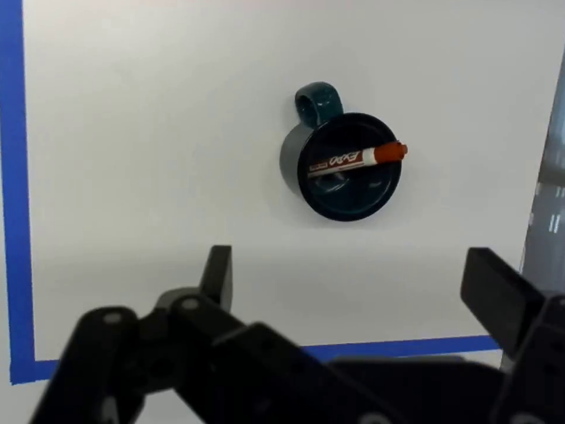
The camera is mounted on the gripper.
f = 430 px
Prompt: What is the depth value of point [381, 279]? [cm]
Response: 54.9 cm

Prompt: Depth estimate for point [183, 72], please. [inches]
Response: 17.1 in

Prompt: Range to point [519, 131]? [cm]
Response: 54.9 cm

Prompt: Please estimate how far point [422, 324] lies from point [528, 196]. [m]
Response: 0.216 m

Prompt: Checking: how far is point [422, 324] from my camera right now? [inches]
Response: 22.9 in

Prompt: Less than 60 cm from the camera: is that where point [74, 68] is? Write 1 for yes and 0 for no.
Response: 1

